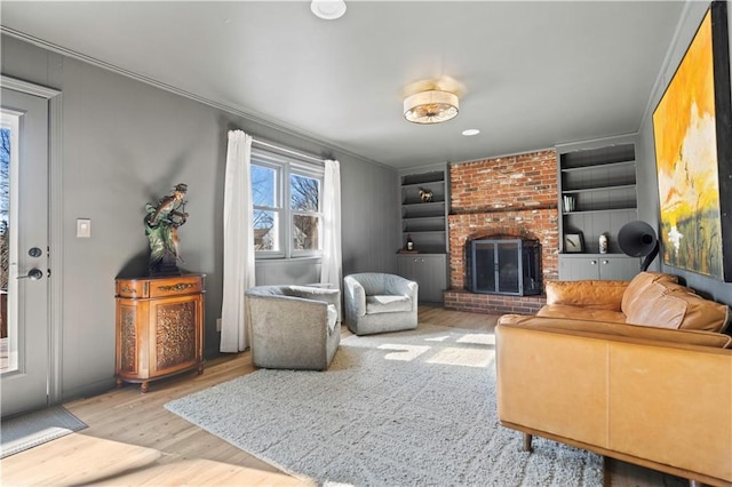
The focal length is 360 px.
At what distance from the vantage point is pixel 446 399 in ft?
7.85

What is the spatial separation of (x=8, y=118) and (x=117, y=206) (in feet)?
2.55

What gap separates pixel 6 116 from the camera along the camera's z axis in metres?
2.28

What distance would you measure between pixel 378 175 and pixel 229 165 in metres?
2.91

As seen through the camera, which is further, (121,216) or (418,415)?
(121,216)

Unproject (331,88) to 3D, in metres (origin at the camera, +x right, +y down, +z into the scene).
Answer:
(-0.30, -1.34, 3.14)

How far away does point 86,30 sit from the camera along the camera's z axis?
226 cm

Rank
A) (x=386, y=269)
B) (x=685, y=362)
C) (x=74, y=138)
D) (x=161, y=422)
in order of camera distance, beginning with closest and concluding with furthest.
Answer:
(x=685, y=362) → (x=161, y=422) → (x=74, y=138) → (x=386, y=269)

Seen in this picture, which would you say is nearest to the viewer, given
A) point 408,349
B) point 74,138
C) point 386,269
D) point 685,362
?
point 685,362

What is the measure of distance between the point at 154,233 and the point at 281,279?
1.59 meters

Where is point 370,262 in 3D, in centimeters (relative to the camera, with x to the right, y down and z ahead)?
(6, 29, 567)

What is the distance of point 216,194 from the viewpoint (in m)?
3.45

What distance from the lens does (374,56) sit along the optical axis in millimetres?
2607

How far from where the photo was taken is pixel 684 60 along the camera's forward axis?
2074 millimetres

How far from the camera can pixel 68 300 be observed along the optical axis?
8.12 ft

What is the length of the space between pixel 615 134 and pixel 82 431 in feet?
19.5

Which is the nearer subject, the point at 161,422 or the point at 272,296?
the point at 161,422

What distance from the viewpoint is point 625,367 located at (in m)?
1.44

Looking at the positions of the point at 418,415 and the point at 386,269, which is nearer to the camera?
the point at 418,415

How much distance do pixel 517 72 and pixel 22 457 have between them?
12.9ft

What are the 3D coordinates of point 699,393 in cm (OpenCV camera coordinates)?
(121, 54, 131)

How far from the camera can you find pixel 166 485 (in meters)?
1.58

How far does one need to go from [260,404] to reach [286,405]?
0.58ft
